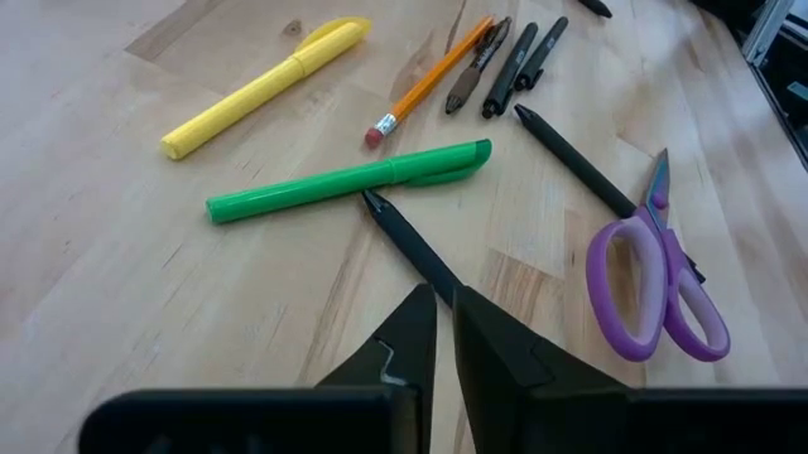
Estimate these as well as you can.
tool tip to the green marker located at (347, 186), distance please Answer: Approximately 7.7 centimetres.
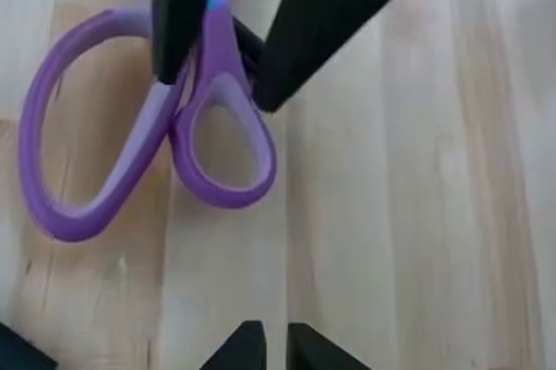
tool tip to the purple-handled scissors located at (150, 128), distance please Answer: Approximately 7.4 centimetres.
